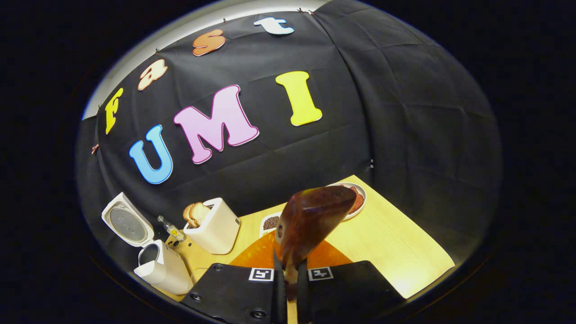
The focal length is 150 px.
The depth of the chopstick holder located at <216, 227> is 15 in.
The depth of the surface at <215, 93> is 20 in.
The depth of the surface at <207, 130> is 22 in.
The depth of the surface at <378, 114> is 24 in.
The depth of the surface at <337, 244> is 13 in.
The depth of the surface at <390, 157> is 26 in.
